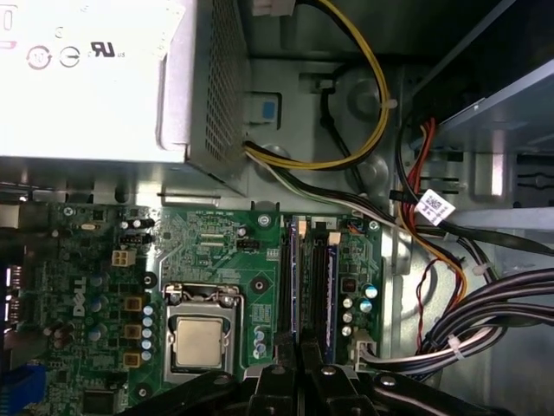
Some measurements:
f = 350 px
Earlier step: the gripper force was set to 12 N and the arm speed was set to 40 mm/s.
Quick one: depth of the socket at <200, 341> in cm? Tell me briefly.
The depth of the socket at <200, 341> is 22.2 centimeters.
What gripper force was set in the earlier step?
12 N
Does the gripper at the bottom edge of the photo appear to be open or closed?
Closed or nearly closed
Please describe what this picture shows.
The picture shows the inside of a desktop computer, with a green circuit board, bundles of cables and a metal power supply, as a dark gripper reaches in from the bottom edge.
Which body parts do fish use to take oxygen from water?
Fish use their gills to take oxygen from water.
